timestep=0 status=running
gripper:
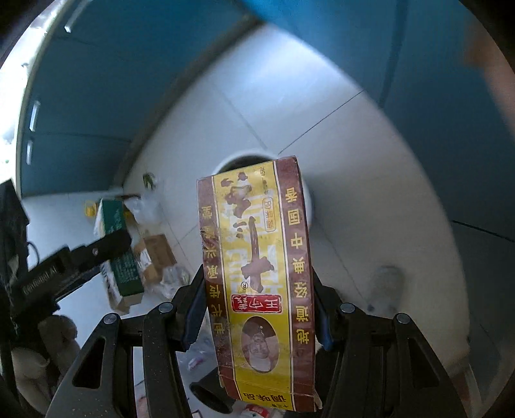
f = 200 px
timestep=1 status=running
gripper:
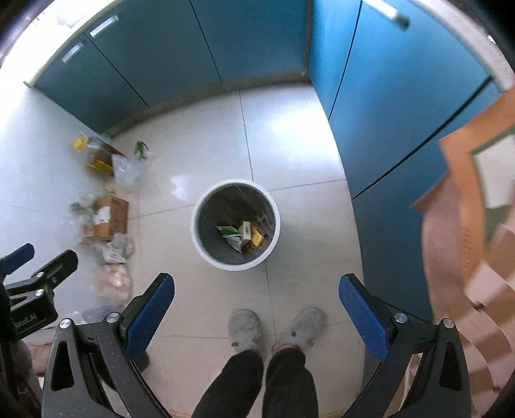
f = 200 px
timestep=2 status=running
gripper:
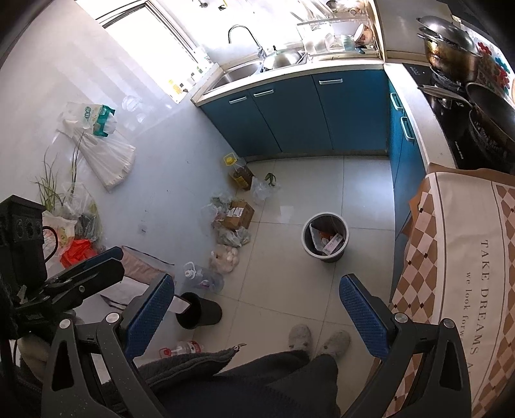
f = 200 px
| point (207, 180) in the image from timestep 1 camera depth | 776 millimetres |
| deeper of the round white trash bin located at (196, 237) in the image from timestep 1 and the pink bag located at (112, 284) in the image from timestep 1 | the pink bag |
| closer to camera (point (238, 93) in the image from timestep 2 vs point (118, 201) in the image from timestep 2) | point (118, 201) in the image from timestep 2 |
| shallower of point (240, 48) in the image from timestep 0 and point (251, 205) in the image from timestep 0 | point (251, 205) in the image from timestep 0 |
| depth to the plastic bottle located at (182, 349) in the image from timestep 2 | 1030 millimetres |
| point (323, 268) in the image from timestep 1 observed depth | 663 millimetres |
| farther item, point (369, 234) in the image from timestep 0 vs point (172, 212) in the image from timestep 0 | point (172, 212) in the image from timestep 0 |
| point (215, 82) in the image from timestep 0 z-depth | 627 millimetres |
